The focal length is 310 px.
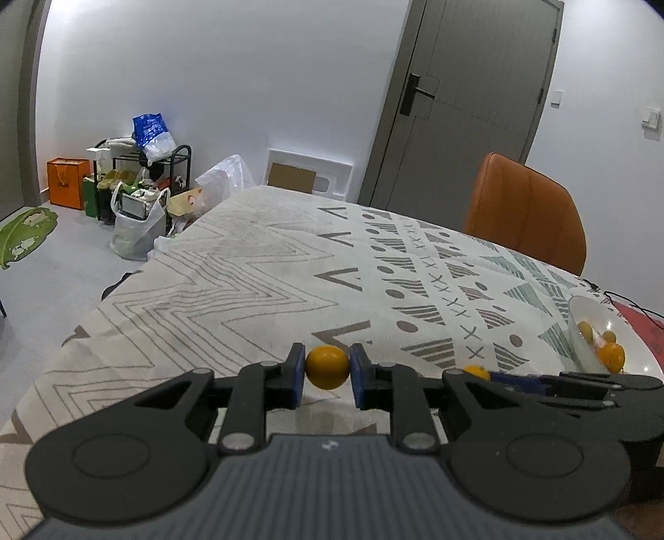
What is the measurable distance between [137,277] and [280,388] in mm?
192

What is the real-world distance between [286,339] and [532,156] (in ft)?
5.942

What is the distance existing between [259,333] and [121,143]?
1762 millimetres

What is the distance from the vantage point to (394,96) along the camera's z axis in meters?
1.345

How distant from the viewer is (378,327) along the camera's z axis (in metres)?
0.228

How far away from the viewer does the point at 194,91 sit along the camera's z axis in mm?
1348

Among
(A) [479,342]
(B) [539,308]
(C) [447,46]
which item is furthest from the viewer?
(C) [447,46]

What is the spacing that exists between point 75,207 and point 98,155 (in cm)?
53.2

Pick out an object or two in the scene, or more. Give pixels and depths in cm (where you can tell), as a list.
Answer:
- orange box (67,183)
- door (465,96): 129.8 cm
- white bowl (585,352): 22.0 cm
- small orange fruit (327,368): 13.1 cm
- patterned tablecloth (270,283): 25.2 cm
- shoe rack (181,149): 149.2 cm

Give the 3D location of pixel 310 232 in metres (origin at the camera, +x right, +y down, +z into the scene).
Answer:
(-0.022, -0.051, 0.351)

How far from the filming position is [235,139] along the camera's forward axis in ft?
4.920

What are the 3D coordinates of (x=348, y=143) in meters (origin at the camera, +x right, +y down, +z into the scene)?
(0.099, -0.693, 1.496)

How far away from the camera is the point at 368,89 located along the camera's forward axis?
1338 millimetres

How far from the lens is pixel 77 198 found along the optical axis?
4.955ft

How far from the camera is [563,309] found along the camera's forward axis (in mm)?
341

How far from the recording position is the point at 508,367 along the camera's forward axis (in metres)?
0.227

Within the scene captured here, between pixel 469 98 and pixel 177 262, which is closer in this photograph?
pixel 177 262
